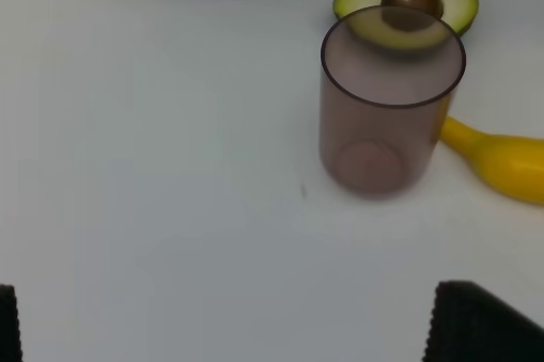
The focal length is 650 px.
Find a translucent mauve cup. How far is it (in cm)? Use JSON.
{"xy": [390, 80], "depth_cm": 34.4}
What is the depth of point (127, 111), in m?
0.419
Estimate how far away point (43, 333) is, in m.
0.336
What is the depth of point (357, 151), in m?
0.336
